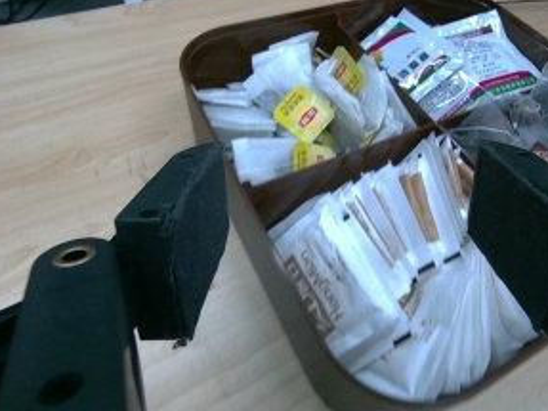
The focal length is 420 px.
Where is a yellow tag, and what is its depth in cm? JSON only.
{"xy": [304, 111], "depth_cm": 25.7}
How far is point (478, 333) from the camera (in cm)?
17.3
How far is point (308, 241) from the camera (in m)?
0.21
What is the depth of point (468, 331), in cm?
17.4
